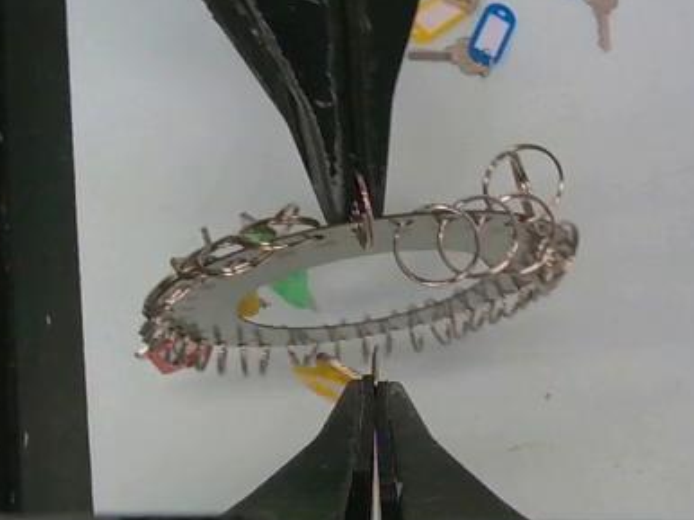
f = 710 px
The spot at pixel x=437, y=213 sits 19.6 centimetres from the camera.
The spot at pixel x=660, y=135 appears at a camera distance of 46.2 centimetres.
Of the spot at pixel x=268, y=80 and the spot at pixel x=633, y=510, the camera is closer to the spot at pixel x=268, y=80.
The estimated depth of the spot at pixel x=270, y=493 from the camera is 8.6 centimetres.
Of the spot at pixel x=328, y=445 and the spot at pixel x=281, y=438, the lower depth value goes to the spot at pixel x=328, y=445.
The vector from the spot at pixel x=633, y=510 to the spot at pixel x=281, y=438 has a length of 20.3 centimetres.
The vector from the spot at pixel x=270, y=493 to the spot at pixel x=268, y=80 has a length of 12.2 centimetres.
